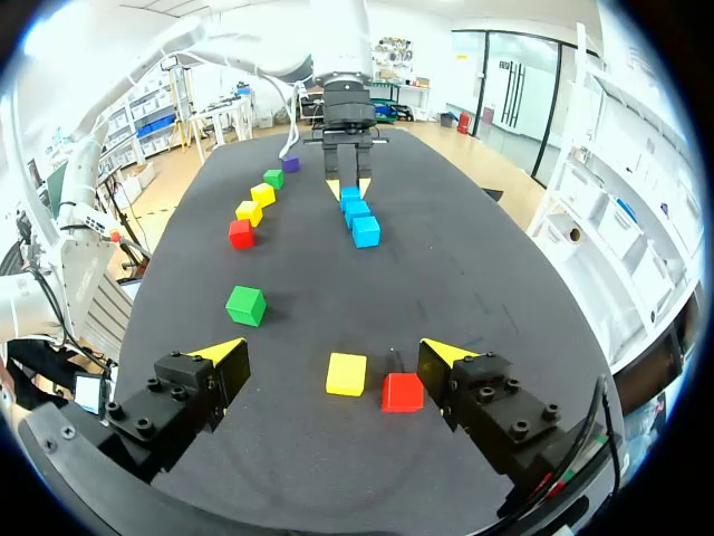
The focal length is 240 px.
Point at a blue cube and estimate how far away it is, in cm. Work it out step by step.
Pixel: (365, 228)
Endpoints: (366, 217), (366, 247)
Span in pixels = 247 - 217 = 30 px
Physical span ≈ 4.0 cm
Distance from the camera = focal length * physical span / span in pixels = 240 * 4.0 / 30 = 32.0 cm
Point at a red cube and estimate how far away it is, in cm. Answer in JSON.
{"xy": [403, 395], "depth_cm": 16.1}
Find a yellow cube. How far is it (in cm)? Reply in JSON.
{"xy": [348, 369], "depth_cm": 17.7}
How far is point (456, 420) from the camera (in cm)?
6.1
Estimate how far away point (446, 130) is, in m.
3.608
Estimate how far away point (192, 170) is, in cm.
232.7
